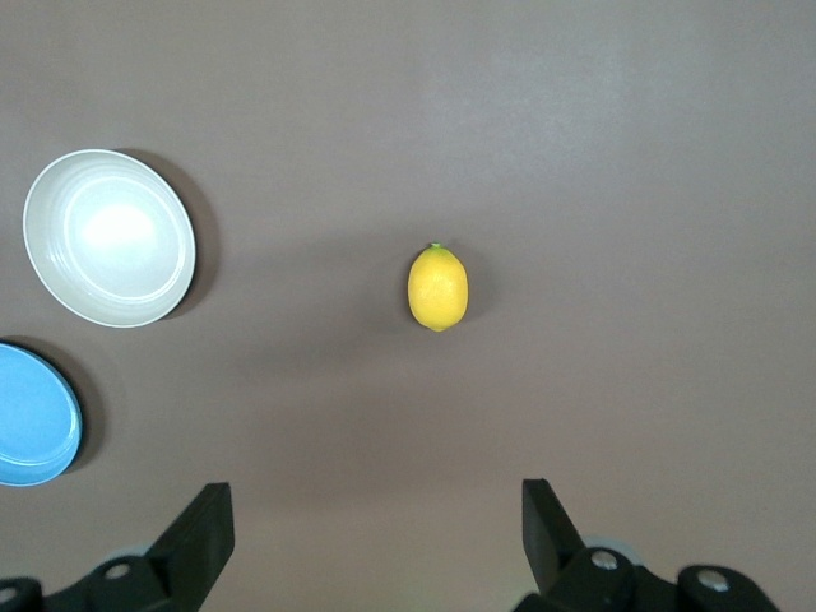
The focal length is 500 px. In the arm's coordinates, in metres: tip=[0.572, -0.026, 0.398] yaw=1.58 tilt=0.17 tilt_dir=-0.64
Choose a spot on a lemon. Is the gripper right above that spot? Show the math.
Lemon: at (437, 279)
Where the gripper would land: (430, 284)
Offset right in the image ≈ 0.007 m
Offset up in the image ≈ 0.005 m
Image right, in the arm's axes = (cos(yaw), sin(yaw)) = (cos(1.58), sin(1.58)) = (-0.009, 1.000)
Image up, in the arm's axes = (-sin(yaw), cos(yaw)) = (-1.000, -0.009)
Move = offset right × image right + offset up × image up = 0.007 × (-0.009, 1.000) + 0.005 × (-1.000, -0.009) = (-0.005, 0.007) m
Target = tip + move = (0.572, -0.026) + (-0.005, 0.007) = (0.567, -0.019) m
Distance to move = √((-0.005)² + 0.007²) = 0.009 m
Lined up (within 0.02 m)? 0.009 < 0.02, so yes
